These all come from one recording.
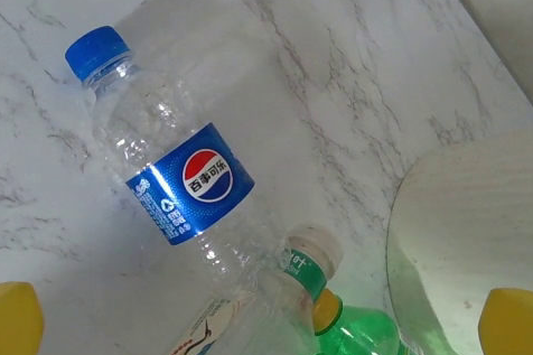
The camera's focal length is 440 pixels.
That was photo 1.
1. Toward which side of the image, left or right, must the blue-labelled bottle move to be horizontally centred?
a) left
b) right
b
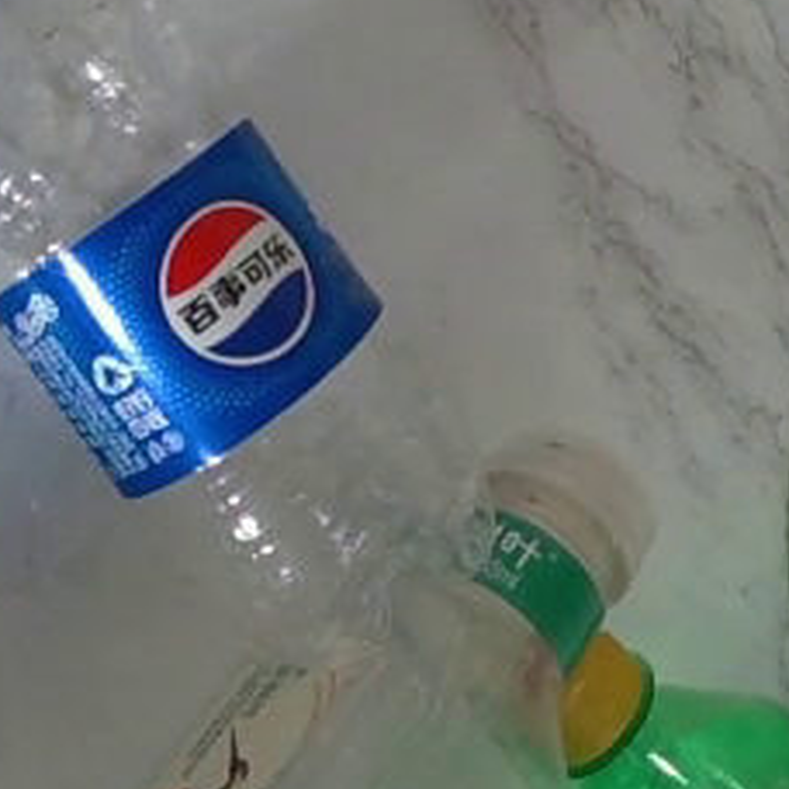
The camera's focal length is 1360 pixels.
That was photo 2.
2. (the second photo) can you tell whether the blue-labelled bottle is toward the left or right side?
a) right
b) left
b
